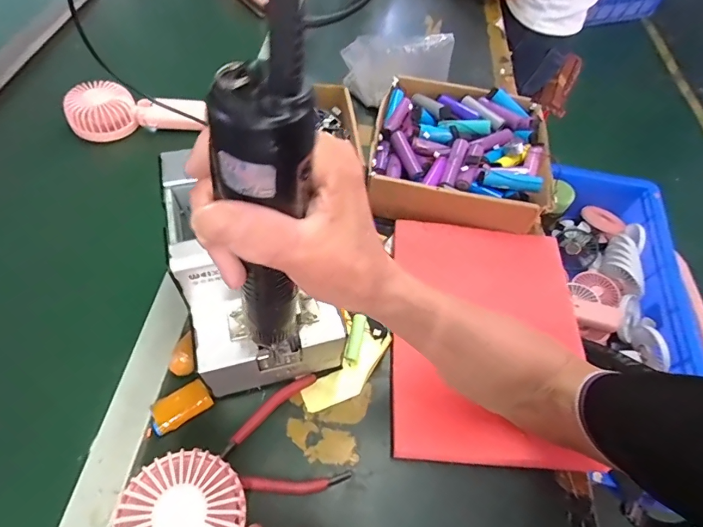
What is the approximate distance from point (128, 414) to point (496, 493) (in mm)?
343

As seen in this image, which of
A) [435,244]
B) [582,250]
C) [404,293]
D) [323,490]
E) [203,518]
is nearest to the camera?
[404,293]

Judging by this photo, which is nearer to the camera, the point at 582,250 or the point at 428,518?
the point at 428,518

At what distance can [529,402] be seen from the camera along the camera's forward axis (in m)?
0.333

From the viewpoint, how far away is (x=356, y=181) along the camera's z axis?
202 mm

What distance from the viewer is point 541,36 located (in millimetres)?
877

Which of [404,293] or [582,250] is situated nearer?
[404,293]

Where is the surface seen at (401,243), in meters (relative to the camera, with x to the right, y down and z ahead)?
(0.059, -0.024, 0.488)

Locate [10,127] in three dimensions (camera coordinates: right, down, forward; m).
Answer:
(-0.457, -0.182, 0.542)

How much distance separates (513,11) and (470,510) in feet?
3.065

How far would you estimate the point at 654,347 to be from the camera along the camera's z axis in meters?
0.681

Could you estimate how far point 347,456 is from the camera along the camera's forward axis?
0.375m

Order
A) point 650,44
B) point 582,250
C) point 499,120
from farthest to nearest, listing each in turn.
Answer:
point 650,44 → point 582,250 → point 499,120

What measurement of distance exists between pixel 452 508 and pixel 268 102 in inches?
14.59

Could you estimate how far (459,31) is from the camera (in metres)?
0.774

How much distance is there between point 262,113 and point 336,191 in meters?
0.064

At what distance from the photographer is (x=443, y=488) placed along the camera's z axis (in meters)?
0.371

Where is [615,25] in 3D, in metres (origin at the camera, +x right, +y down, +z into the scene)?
(1.167, -1.053, 1.862)

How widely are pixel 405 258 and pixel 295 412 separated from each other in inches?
8.38

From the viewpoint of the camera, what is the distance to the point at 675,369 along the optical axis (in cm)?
66.1

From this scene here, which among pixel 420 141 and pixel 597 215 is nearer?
pixel 420 141

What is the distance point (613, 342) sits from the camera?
71.8 cm

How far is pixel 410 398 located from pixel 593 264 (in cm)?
64.1
